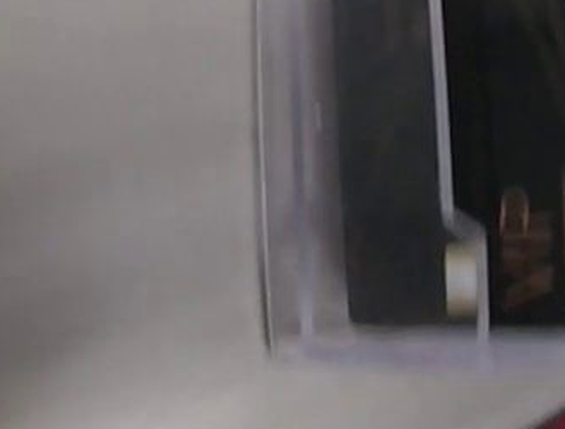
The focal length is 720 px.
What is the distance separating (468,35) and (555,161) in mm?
31

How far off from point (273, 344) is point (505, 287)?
51 mm

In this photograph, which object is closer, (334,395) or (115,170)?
(115,170)

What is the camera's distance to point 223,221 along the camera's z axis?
0.147m

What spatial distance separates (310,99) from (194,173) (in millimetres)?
32

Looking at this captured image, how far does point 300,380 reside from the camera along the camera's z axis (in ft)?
0.506

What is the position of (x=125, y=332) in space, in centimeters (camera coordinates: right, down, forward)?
(-3.0, 2.2, 13.5)

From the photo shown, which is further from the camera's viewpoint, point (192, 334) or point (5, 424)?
point (192, 334)

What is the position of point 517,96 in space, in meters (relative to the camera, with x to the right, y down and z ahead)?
(0.044, -0.023, 0.129)

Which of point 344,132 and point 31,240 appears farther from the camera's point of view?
point 344,132

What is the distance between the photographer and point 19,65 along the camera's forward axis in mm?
127

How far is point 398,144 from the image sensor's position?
0.475 ft

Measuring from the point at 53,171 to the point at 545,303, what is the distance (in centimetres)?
9.4

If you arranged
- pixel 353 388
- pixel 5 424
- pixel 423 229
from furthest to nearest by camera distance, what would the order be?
1. pixel 353 388
2. pixel 423 229
3. pixel 5 424

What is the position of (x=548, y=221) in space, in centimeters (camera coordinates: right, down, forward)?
(4.8, 0.1, 12.5)

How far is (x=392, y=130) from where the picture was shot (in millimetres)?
146

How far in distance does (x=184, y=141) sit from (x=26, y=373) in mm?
55

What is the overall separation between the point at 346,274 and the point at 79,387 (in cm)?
6.1

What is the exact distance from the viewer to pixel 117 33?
13.8 cm

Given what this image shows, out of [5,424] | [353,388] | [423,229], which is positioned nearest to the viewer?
[5,424]

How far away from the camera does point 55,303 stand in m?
0.128

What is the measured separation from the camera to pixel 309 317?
155mm

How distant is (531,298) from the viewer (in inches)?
4.98
